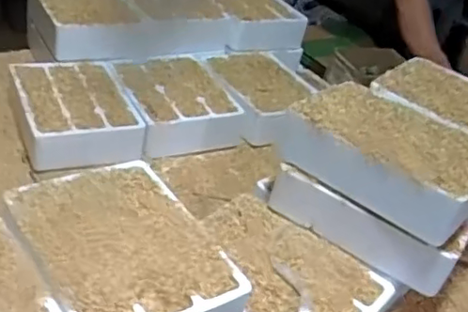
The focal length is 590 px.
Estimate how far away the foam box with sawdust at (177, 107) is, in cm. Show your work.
Opposite edges: (110, 63), (240, 143)
True size ≈ 28.2 cm
Size in pixels = √((240 - 110)² + (143 - 63)²) = 153 px
Depth = focal length × true size / size in pixels = 590 × 28.2 / 153 = 108.7 cm
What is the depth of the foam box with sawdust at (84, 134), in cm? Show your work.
Opposite edges: (16, 117), (140, 117)
True size ≈ 21.5 cm
Size in pixels = 140 - 16 = 124 px
Depth = focal length × true size / size in pixels = 590 × 21.5 / 124 = 102.3 cm
